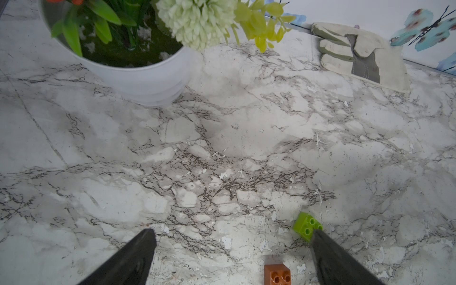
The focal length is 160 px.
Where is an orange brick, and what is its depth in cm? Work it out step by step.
Position in the image: (277, 276)
Opposite edges: (264, 274), (290, 274)
Apparent size = 290 − 264 = 26 px
Actual size ≈ 3.5 cm
Depth = focal length × actual size ÷ apparent size = 160 × 3.5 ÷ 26 = 21.5 cm
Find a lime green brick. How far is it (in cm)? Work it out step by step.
Position in the image: (306, 224)
Opposite edges: (299, 234), (314, 218)
Apparent size = √((314 − 299)² + (234 − 218)²) = 22 px
Actual size ≈ 3.2 cm
Depth = focal length × actual size ÷ apparent size = 160 × 3.2 ÷ 22 = 23.3 cm
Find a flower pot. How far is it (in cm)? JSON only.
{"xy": [151, 85], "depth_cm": 16.3}
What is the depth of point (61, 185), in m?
0.202
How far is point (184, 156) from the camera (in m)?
0.242
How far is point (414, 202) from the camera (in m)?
0.317
